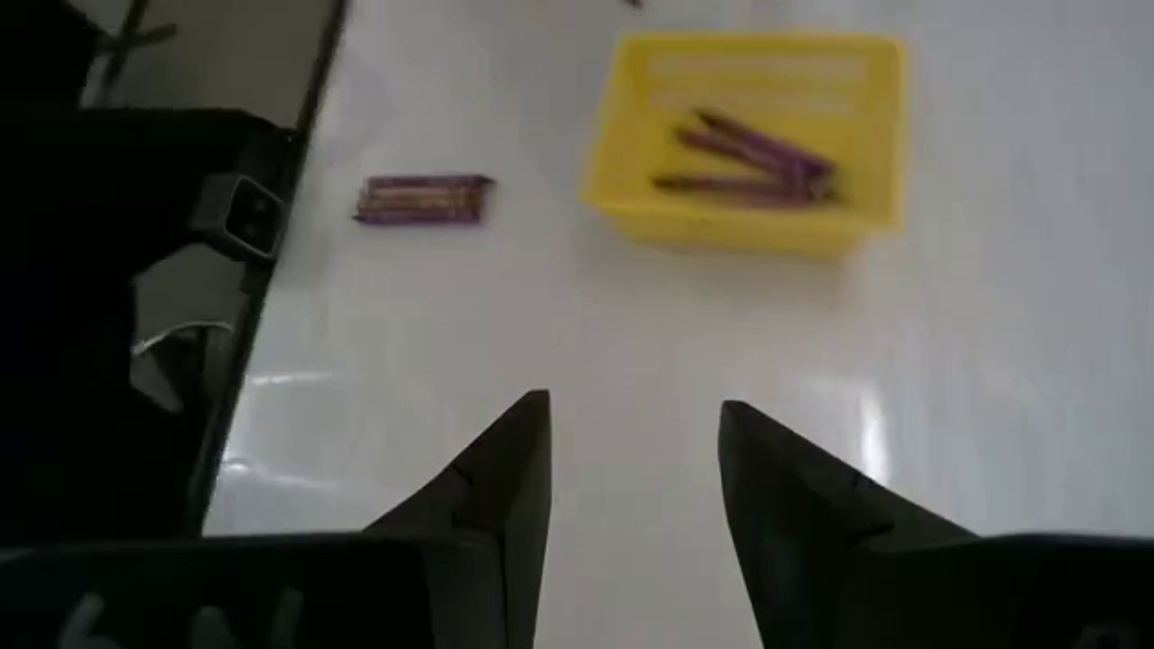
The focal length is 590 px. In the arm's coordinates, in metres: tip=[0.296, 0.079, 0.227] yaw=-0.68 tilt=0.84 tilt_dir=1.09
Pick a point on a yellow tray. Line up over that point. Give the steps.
Yellow tray: pixel (749, 213)
Going straight down, the gripper lands at: (692, 547)
Error right in the image ≈ 0.041 m
Error up in the image ≈ 0.144 m
Image right, in the arm's axes = (cos(yaw), sin(yaw)) = (cos(-0.68), sin(-0.68)) = (0.778, -0.629)
Image up, in the arm's axes = (-sin(yaw), cos(yaw)) = (0.629, 0.778)
Move = error right · image right + error up · image up = 0.041 · (0.778, -0.629) + 0.144 · (0.629, 0.778) = (0.122, 0.086) m
Goal = tip + move = (0.296, 0.079) + (0.122, 0.086) = (0.418, 0.165) m
Length of the move = √(0.122² + 0.086²) = 0.149 m
Lined up to begin with (within 0.02 m)? 0.149 ≥ 0.02, so no
